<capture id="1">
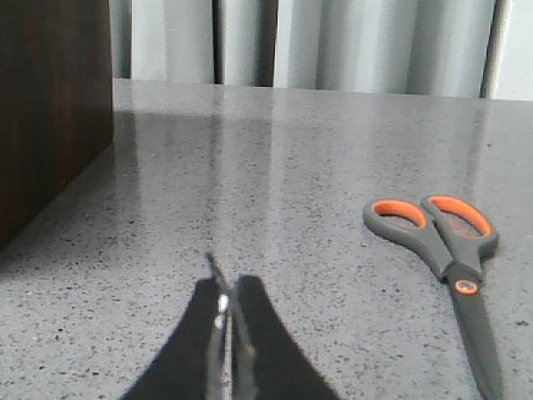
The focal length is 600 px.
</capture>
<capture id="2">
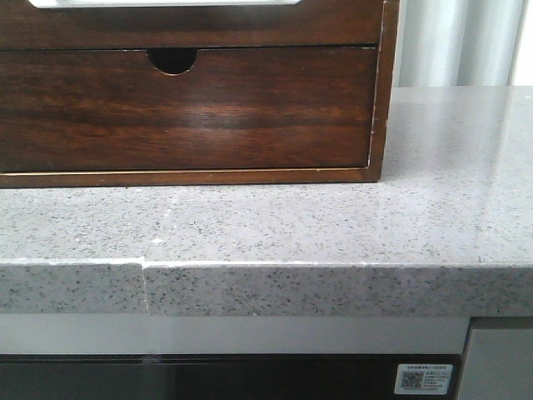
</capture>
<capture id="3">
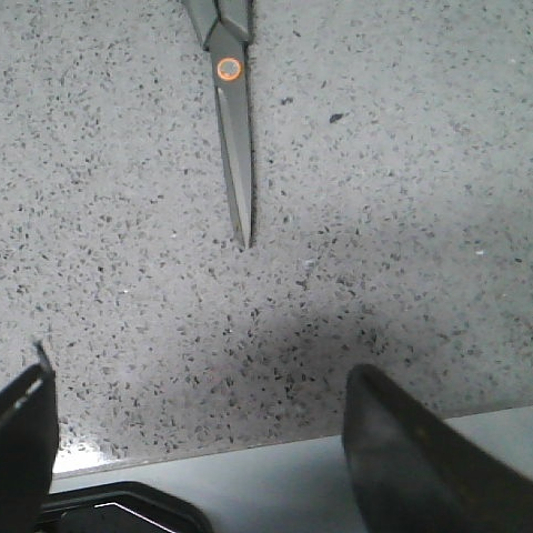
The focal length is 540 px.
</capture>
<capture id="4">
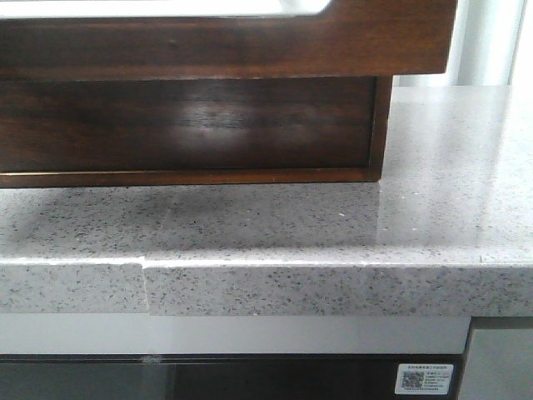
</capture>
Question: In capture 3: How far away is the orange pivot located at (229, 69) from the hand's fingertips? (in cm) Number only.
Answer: 17.3

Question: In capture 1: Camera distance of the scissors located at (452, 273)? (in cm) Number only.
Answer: 32.5

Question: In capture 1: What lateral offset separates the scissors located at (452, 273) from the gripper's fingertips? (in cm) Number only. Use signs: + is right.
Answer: 12.1

